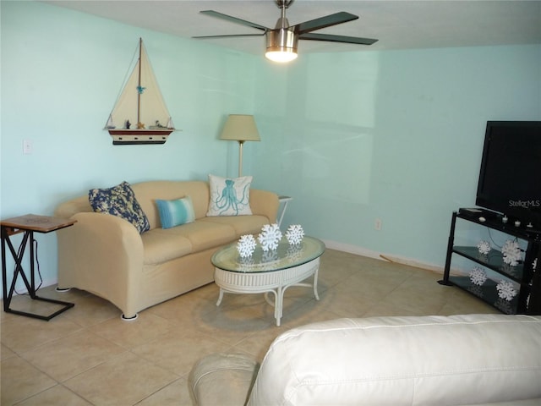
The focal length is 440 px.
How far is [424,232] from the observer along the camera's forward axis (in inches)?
177

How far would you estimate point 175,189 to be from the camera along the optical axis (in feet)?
13.9

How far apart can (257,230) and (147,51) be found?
1.99 m

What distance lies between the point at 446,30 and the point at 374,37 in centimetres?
63

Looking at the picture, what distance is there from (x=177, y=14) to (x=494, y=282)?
11.9ft

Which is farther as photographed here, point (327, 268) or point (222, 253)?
point (327, 268)

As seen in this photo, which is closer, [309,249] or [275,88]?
[309,249]

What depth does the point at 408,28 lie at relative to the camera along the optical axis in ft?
11.1

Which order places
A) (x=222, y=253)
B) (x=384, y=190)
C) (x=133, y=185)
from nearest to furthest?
(x=222, y=253) → (x=133, y=185) → (x=384, y=190)

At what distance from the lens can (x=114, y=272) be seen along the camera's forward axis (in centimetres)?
311

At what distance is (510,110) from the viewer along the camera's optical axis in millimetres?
3924

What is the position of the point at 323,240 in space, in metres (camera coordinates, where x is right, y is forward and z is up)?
(0.62, 5.16, -0.44)

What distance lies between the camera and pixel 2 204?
10.6ft

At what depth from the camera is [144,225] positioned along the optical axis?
3621mm

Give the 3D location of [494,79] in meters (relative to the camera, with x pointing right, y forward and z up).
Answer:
(2.03, 3.98, 1.12)

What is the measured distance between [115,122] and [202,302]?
179 centimetres

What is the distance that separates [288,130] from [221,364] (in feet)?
13.2

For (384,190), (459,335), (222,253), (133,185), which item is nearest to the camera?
(459,335)

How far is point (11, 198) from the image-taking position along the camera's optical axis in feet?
10.8

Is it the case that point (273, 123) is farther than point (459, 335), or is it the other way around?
point (273, 123)

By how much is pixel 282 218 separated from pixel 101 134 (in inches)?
93.8

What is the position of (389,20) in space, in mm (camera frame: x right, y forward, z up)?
(857, 3164, 1314)

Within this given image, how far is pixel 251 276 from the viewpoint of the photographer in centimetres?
295
